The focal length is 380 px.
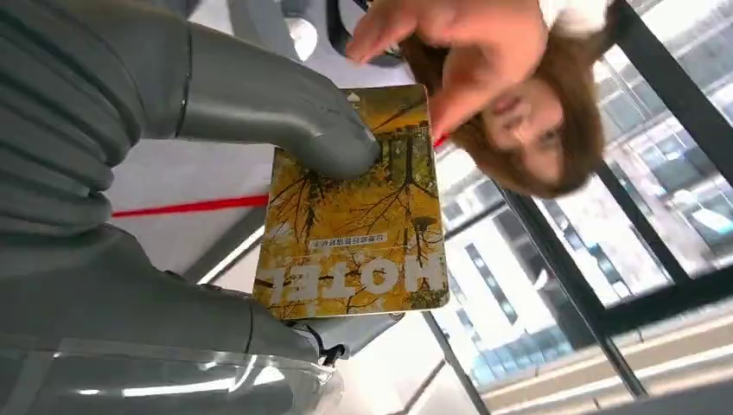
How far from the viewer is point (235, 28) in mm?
1354
